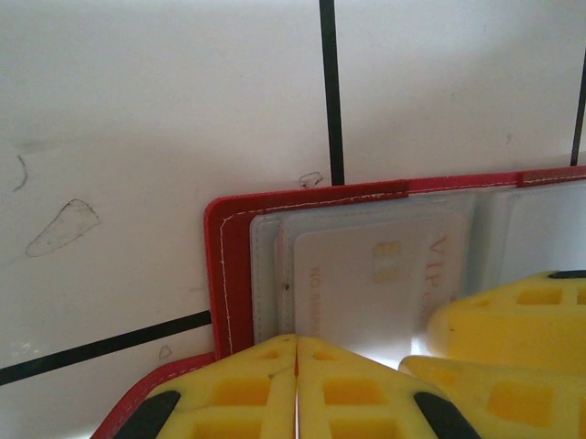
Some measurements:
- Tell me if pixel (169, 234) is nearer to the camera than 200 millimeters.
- yes
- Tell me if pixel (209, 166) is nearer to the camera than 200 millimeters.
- yes
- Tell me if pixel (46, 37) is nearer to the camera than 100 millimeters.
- yes
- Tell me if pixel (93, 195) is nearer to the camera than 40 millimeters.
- no
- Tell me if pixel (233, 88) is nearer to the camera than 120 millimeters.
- yes
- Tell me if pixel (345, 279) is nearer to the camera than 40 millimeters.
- no
